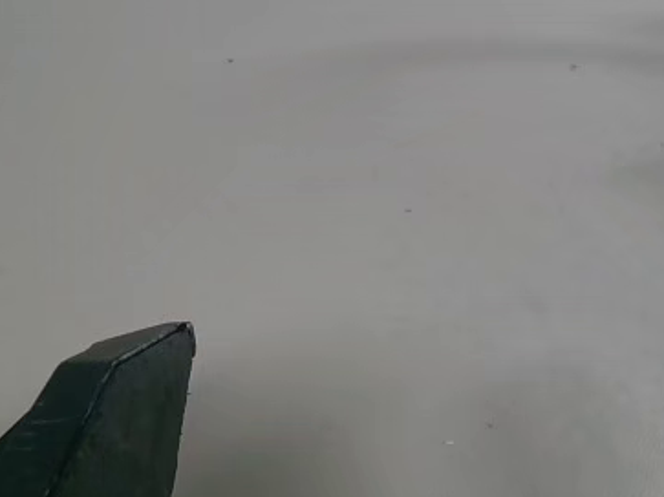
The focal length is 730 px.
How far does pixel column 171, row 390 lie from the point of view of this shot?
Options: 13 cm | 19 cm | 10 cm
10 cm
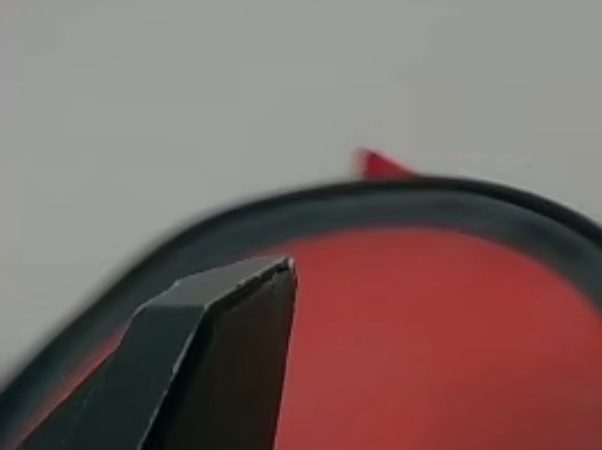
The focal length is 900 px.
How far does pixel column 205, row 307 lie from the point of view of this shot?
Options: 5 cm | 8 cm | 12 cm | 4 cm
8 cm
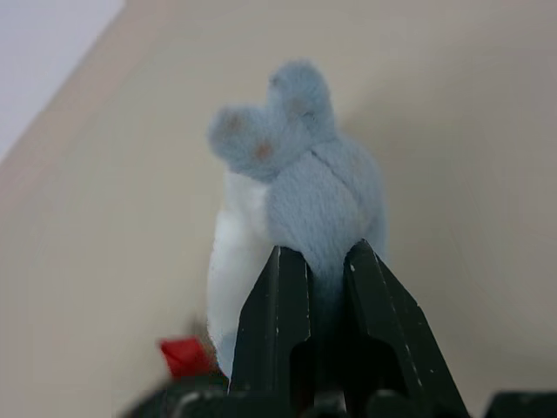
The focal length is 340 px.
How far does pixel column 313, row 283 lie from the point of view of this shot?
Options: 7 cm | 4 cm
7 cm
